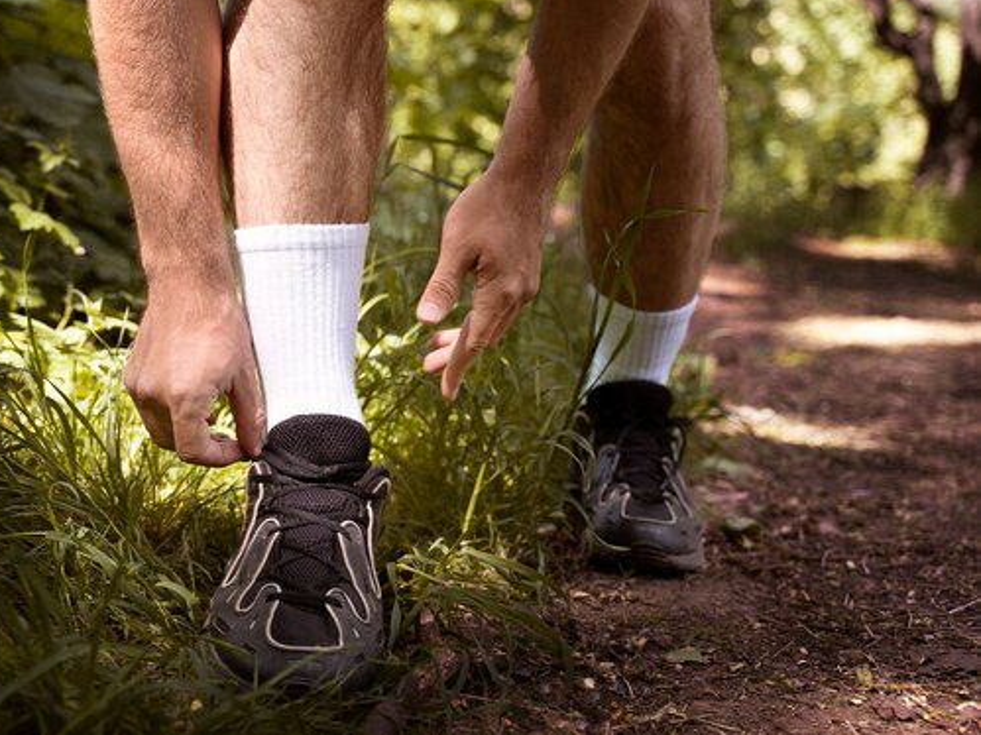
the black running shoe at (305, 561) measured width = 9 centimetres
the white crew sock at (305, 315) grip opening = 7 centimetres
